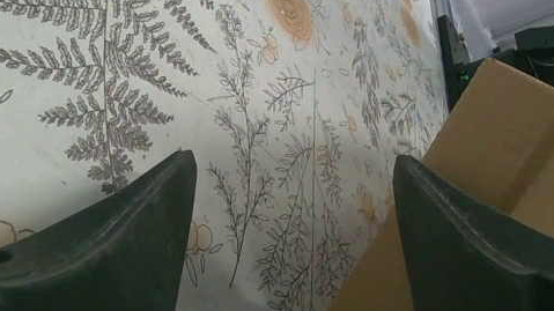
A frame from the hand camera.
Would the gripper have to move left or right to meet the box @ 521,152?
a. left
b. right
b. right
